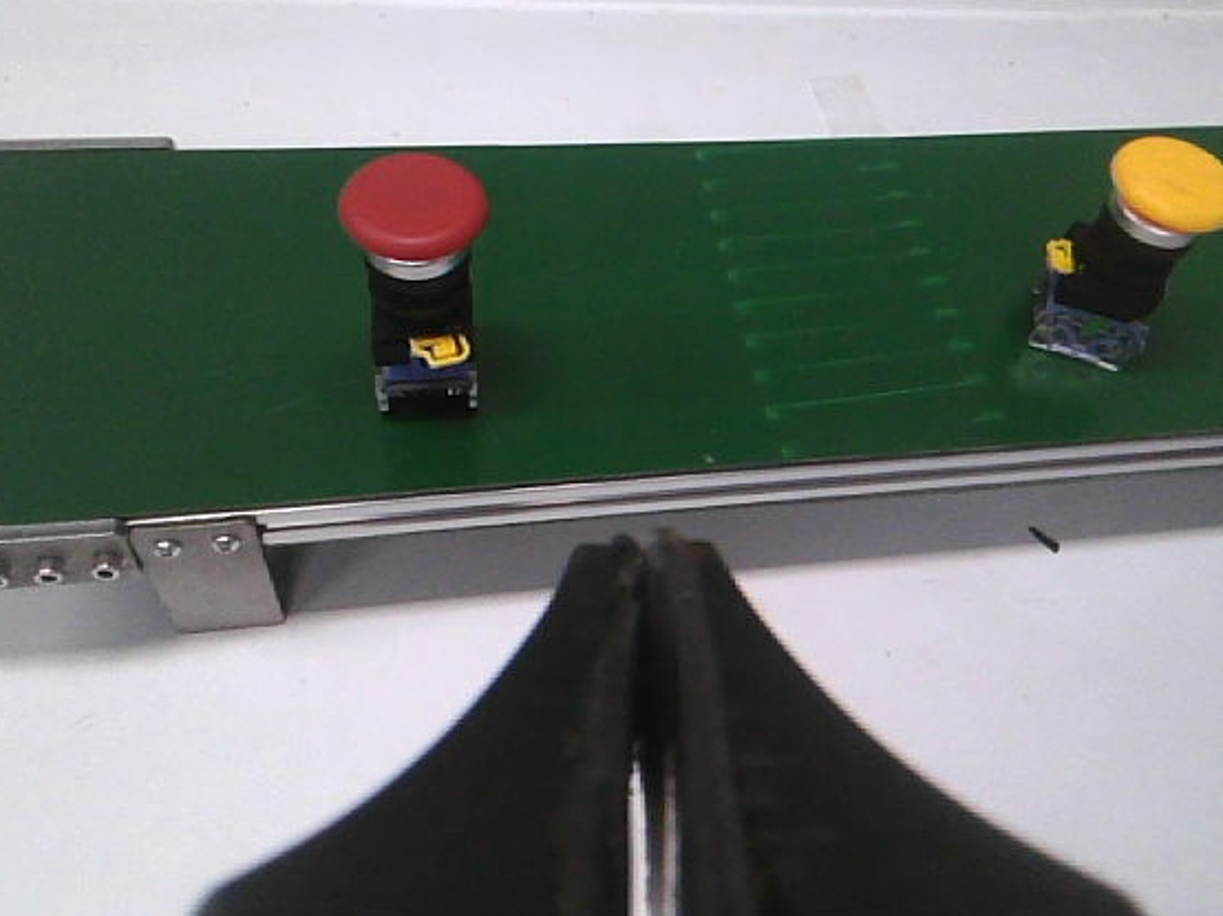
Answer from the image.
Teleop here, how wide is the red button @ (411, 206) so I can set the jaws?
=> Probably around 3.8 centimeters.
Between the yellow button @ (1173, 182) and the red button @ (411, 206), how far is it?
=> Best guess: 22.7 centimeters.
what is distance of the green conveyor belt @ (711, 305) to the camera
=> Looks like 37.3 centimeters.
